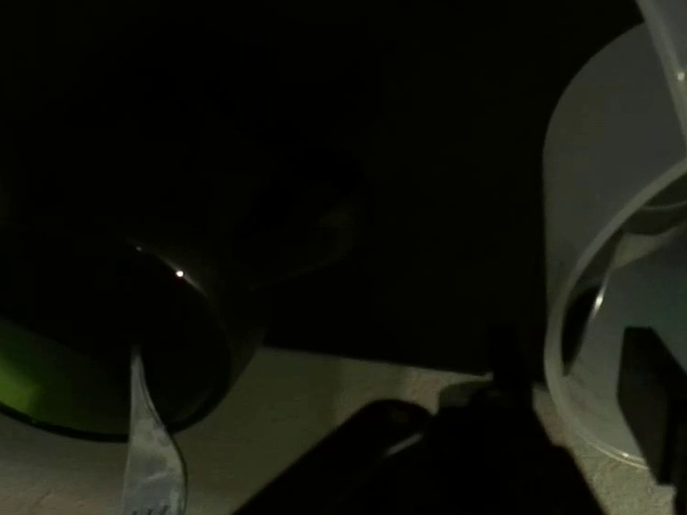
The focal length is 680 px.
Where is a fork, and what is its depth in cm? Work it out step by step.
Location: (150, 483)
Edge pixels: (122, 489), (186, 498)
Apparent span = √((186 - 122)² + (498 - 489)²) = 65 px
Physical span ≈ 2.0 cm
Distance = focal length × physical span / apparent span = 680 × 2.0 / 65 = 20.9 cm
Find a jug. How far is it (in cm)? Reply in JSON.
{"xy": [589, 151], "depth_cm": 19.7}
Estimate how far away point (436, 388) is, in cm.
34.7
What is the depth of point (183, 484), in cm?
21.3
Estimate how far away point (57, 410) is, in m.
0.219
